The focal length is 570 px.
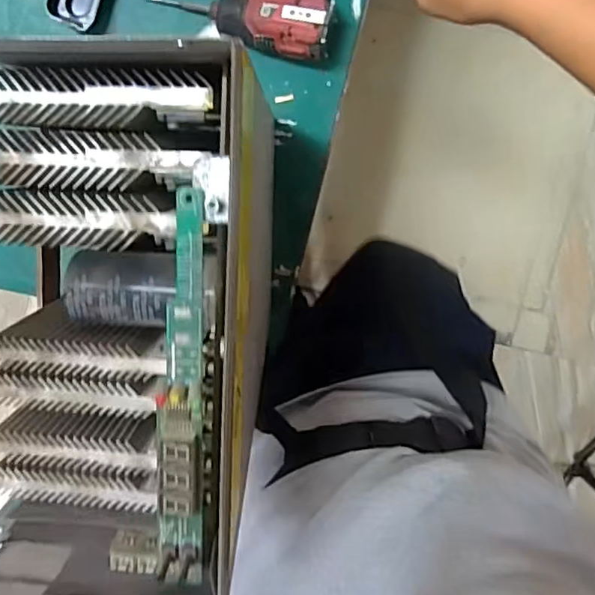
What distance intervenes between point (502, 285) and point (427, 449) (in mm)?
1159

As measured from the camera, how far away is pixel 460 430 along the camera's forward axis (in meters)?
0.448

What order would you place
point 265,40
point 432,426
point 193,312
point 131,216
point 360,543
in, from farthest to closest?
point 265,40 > point 432,426 > point 360,543 > point 131,216 > point 193,312

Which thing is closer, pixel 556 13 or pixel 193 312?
pixel 193 312

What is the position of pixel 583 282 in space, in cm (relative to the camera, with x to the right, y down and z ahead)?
(70.0, -5.1, 151.9)

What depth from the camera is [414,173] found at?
1428 millimetres

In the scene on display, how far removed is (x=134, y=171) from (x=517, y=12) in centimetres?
26.8

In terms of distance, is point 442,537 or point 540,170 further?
point 540,170

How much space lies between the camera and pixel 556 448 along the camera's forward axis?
5.293 ft

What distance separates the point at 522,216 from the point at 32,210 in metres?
1.407

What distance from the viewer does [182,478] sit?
22.3 centimetres

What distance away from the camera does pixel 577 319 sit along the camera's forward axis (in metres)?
1.532

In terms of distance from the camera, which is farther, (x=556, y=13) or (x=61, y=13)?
(x=61, y=13)

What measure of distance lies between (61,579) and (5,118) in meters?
0.197

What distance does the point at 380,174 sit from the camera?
55.66 inches

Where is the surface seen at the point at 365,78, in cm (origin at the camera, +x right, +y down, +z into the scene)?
(15.9, -53.1, 134.9)

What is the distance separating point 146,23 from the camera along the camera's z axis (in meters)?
0.559

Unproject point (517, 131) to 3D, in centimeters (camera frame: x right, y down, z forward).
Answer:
(52.2, -40.8, 140.8)

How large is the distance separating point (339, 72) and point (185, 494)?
1.584ft

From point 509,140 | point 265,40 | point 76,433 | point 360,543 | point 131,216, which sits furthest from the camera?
point 509,140

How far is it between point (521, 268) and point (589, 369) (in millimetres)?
319

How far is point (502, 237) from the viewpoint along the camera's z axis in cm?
147.5

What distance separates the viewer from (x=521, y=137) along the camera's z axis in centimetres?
141.7
